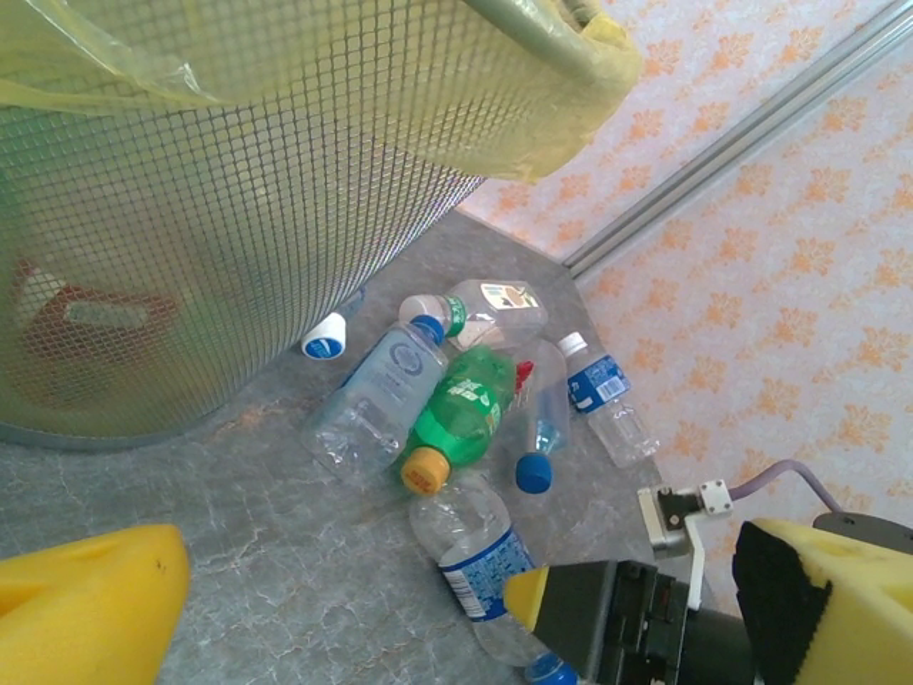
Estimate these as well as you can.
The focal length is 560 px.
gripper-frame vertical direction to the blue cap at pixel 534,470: Down
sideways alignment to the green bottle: Left by 0.2 centimeters
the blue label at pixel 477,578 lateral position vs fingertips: Right by 1.4 centimeters
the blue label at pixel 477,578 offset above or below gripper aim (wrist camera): Down by 22.8 centimeters
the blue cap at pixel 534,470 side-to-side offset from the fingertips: Right by 6.5 centimeters
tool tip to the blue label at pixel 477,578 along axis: 19.6 centimeters
